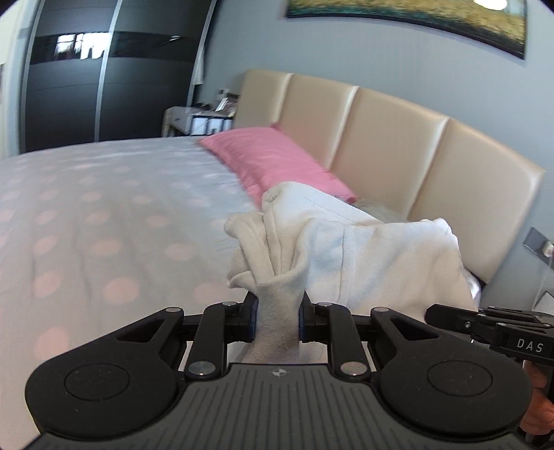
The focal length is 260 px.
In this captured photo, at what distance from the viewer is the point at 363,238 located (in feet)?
0.575

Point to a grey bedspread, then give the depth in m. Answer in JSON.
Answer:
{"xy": [104, 215], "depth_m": 0.621}

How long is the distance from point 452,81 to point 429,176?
473 millimetres

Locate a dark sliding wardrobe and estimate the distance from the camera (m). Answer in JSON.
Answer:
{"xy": [87, 80], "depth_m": 1.409}

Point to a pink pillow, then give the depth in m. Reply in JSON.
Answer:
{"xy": [274, 163], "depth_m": 1.021}

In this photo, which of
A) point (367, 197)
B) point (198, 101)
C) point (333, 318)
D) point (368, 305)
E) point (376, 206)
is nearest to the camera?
point (333, 318)

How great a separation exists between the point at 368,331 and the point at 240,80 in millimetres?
2109

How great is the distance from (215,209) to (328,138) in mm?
746

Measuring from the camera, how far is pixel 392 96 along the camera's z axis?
0.963 meters

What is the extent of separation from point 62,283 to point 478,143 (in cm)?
133.8

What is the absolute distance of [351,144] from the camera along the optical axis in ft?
3.789

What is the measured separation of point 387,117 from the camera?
3.263 ft

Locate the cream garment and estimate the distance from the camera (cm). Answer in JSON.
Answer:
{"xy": [364, 256], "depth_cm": 17.1}

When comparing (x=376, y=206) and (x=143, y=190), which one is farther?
(x=376, y=206)

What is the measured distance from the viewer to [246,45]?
5.416 ft

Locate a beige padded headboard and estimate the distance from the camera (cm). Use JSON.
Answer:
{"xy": [398, 152], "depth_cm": 99.8}

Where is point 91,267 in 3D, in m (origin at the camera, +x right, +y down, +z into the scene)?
(-0.402, 0.076, 0.449)

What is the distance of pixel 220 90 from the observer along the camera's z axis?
6.479 ft

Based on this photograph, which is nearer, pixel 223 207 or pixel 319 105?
pixel 223 207

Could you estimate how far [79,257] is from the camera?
457 millimetres

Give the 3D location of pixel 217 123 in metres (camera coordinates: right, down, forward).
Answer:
(-0.444, -0.789, 1.740)

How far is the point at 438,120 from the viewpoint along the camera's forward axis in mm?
836
